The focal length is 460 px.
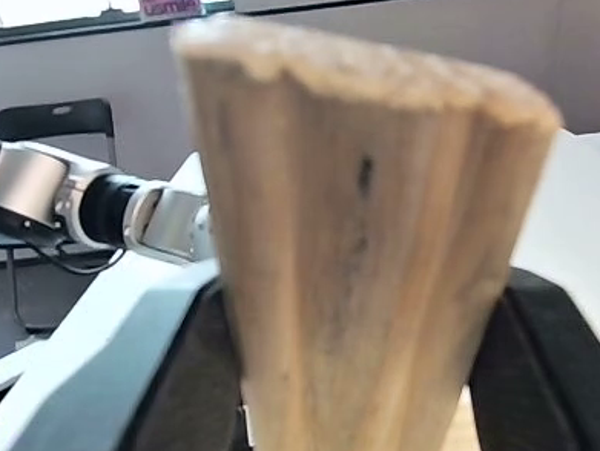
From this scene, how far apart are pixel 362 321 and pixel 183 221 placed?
0.898 feet

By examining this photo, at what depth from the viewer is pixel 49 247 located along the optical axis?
371mm

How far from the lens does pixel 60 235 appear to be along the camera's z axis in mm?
363

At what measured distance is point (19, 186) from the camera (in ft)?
1.172

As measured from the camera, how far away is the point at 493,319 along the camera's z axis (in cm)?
6.9

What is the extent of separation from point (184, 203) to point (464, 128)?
29.2 centimetres

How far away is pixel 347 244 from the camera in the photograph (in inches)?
2.55

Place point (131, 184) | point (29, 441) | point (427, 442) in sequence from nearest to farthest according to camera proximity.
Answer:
point (29, 441)
point (427, 442)
point (131, 184)

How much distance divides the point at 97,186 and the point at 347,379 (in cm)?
32.7

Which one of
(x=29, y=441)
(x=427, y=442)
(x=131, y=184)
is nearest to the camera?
(x=29, y=441)

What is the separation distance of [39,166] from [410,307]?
367 millimetres

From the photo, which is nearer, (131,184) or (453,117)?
(453,117)

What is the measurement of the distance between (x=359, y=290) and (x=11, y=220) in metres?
0.361

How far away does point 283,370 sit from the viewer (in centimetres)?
7.7

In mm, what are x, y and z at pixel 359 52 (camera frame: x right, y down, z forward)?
(8, -24, 65)

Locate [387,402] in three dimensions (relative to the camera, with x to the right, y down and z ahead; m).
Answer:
(0.015, 0.030, 0.077)

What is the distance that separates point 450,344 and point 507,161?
0.100ft

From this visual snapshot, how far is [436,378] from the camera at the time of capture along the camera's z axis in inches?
2.97

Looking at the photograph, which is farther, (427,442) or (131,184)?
(131,184)

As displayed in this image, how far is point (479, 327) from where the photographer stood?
0.232ft

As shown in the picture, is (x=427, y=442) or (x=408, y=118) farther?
(x=427, y=442)

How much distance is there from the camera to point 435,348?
0.072 m

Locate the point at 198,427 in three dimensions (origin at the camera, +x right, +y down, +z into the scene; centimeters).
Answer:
(-1.4, 2.9, 6.7)
